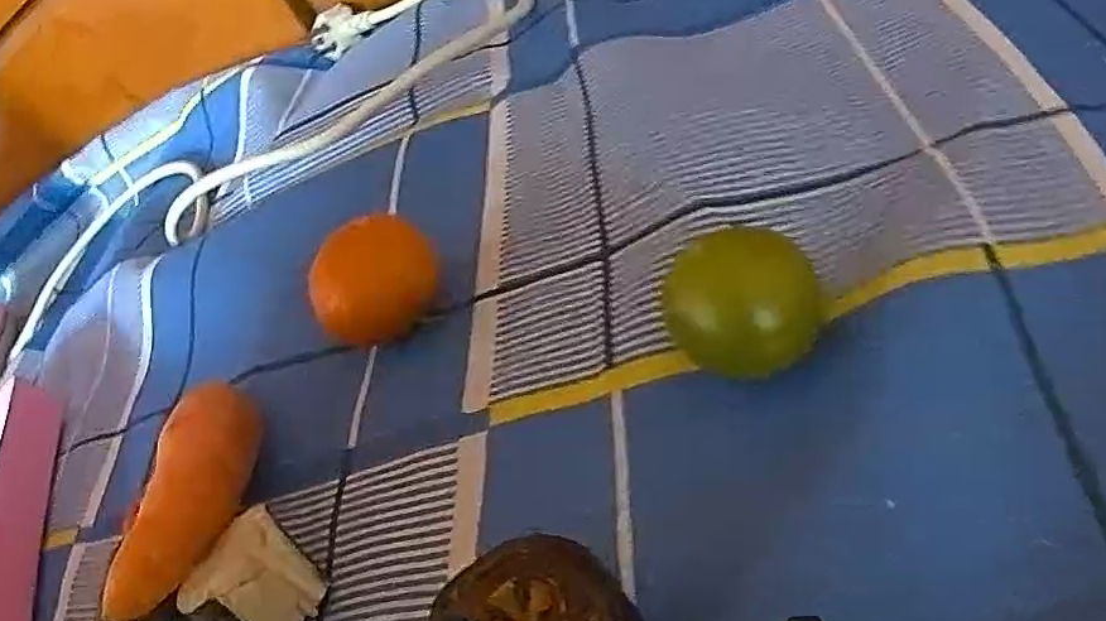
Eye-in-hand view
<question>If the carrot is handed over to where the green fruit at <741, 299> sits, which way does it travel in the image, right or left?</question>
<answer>right</answer>
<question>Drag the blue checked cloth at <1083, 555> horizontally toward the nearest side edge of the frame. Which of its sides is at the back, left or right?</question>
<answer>left</answer>
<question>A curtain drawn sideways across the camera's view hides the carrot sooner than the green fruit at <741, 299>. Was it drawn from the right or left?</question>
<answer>left</answer>
